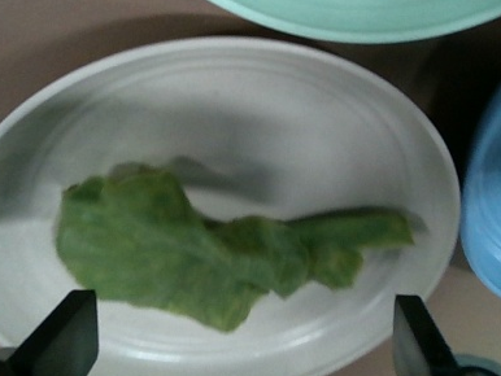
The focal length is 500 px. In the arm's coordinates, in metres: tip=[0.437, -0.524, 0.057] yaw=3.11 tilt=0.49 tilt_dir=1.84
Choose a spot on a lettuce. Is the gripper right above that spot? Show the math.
Lettuce: pixel (197, 254)
Going straight down, the gripper lands at: (231, 204)
Error right in the image ≈ -0.016 m
Error up in the image ≈ -0.011 m
Image right, in the arm's axes = (cos(yaw), sin(yaw)) = (cos(3.11), sin(3.11)) = (-1.000, 0.032)
Image up, in the arm's axes = (-sin(yaw), cos(yaw)) = (-0.032, -1.000)
Move = error right · image right + error up · image up = -0.016 · (-1.000, 0.032) + (-0.011) · (-0.032, -1.000) = (0.016, 0.010) m
New position = tip + move = (0.437, -0.524) + (0.016, 0.010) = (0.453, -0.514) m
Length of the move = √(0.016² + 0.010²) = 0.019 m
Lined up (within 0.02 m)? 0.019 < 0.02, so yes
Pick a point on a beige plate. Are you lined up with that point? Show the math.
Beige plate: pixel (16, 188)
Going straight down, the gripper lands at: (231, 204)
Error right in the image ≈ -0.079 m
Error up in the image ≈ 0.026 m
Image right, in the arm's axes = (cos(yaw), sin(yaw)) = (cos(3.11), sin(3.11)) = (-1.000, 0.032)
Image up, in the arm's axes = (-sin(yaw), cos(yaw)) = (-0.032, -1.000)
Move = error right · image right + error up · image up = -0.079 · (-1.000, 0.032) + 0.026 · (-0.032, -1.000) = (0.078, -0.029) m
New position = tip + move = (0.437, -0.524) + (0.078, -0.029) = (0.515, -0.553) m
Length of the move = √(0.078² + (-0.029)²) = 0.083 m
Lined up (within 0.02 m)? 0.083 ≥ 0.02, so no
